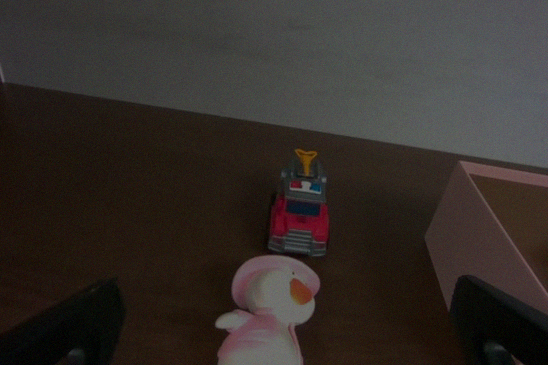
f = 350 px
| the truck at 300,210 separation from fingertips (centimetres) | 23 |
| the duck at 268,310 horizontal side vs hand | left |
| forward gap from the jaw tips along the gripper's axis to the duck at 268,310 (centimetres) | 10 |
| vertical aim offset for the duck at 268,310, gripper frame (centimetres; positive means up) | -11 |
